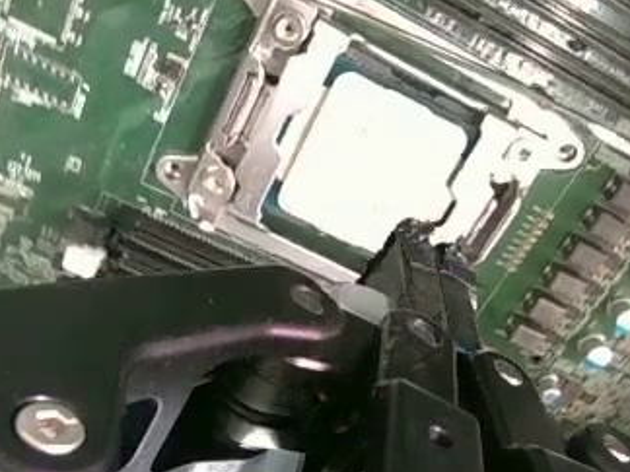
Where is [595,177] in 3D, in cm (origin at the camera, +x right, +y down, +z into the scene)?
(7.9, -1.6, 21.5)

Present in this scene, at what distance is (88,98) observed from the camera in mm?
214

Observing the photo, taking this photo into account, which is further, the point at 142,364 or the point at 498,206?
the point at 498,206

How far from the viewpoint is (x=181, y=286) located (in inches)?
3.91

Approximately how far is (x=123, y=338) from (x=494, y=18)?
0.476 feet

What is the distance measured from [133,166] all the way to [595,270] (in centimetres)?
13.6

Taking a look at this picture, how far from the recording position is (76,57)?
0.210m

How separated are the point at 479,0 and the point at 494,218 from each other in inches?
2.26

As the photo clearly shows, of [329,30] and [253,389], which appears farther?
[329,30]

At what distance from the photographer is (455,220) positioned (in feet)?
0.702

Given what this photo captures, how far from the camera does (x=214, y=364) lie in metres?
0.097

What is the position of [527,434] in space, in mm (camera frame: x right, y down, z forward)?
(30, 28, 104)

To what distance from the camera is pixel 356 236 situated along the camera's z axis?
21.7 cm

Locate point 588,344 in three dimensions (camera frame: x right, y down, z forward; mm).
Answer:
(85, 34, 233)

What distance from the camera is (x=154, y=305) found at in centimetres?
9.3

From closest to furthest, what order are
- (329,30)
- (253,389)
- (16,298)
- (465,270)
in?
(16,298)
(253,389)
(465,270)
(329,30)

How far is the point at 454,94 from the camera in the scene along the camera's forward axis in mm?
201

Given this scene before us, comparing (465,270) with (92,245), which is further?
(92,245)

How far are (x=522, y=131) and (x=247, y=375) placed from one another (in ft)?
0.417

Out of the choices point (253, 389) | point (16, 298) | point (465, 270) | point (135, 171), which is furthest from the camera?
point (135, 171)

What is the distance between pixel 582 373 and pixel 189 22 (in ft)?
0.519

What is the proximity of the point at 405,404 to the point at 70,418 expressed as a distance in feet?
0.128

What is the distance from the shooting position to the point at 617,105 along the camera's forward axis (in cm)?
20.5
